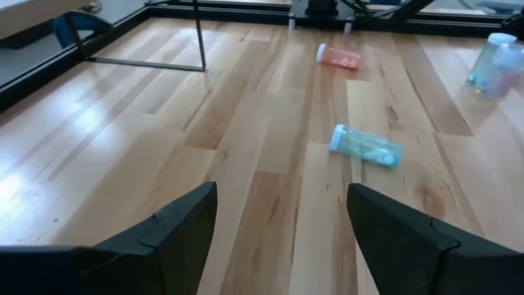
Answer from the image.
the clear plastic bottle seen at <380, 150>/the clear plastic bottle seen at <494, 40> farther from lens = the clear plastic bottle seen at <494, 40>
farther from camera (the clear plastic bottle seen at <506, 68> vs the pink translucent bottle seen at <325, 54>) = the pink translucent bottle
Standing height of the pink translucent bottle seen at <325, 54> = 2.1 cm
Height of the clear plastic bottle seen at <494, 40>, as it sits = 6.2 cm
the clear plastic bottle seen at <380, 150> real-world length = 6.3 cm
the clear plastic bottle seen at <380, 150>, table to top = 2.3 cm
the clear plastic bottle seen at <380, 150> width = 2.4 cm
